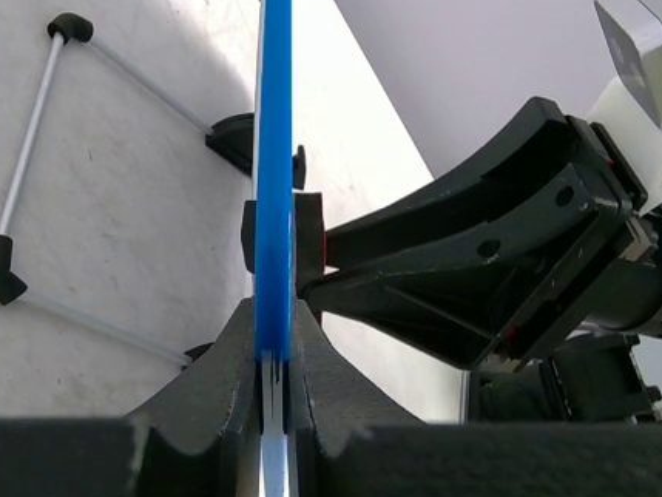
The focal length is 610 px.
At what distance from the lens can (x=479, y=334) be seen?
259 millimetres

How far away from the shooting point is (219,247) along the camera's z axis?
0.351 metres

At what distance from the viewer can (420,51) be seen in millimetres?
755

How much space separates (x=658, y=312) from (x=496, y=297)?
0.072 m

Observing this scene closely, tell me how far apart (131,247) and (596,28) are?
62.4cm

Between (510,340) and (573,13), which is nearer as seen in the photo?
(510,340)

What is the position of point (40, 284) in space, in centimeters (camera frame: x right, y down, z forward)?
(-11.8, 1.5, 23.6)

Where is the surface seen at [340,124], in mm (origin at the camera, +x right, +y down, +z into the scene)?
(8, -118, 578)

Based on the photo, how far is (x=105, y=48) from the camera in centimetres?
31.9

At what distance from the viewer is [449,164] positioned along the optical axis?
824 millimetres

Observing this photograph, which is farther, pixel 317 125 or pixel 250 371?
pixel 317 125

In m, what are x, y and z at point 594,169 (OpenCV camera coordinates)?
(0.098, -0.030, 0.233)

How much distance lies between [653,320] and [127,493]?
0.913 feet

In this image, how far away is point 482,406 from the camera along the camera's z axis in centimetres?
59.8

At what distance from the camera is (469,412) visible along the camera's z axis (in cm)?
58.4

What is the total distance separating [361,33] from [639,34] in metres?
0.592

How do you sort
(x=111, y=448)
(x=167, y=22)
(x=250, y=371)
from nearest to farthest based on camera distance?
(x=111, y=448), (x=250, y=371), (x=167, y=22)

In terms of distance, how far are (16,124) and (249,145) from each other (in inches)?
6.12

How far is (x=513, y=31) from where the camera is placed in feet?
2.368

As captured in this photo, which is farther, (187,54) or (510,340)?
(187,54)

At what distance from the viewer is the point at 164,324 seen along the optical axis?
0.290 metres

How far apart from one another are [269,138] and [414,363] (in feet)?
1.389

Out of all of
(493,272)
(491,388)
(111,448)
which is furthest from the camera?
(491,388)
